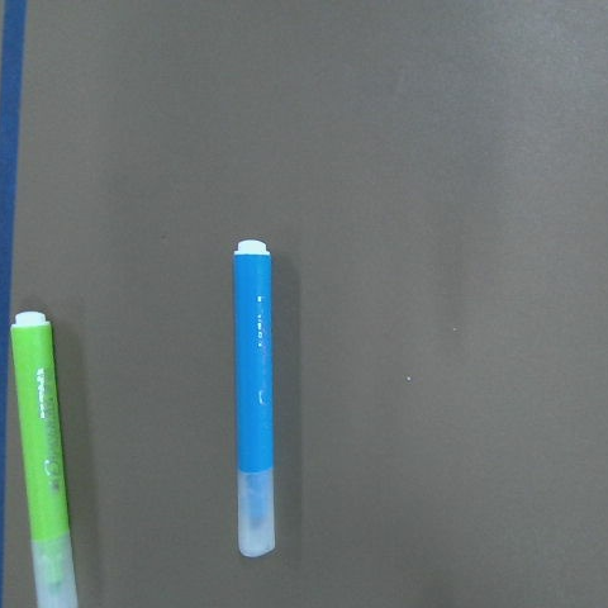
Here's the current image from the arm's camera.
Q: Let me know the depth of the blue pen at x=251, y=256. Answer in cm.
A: 24.3 cm.
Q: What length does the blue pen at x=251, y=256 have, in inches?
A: 5.3 in.
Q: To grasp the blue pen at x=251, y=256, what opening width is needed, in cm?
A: 1.5 cm.
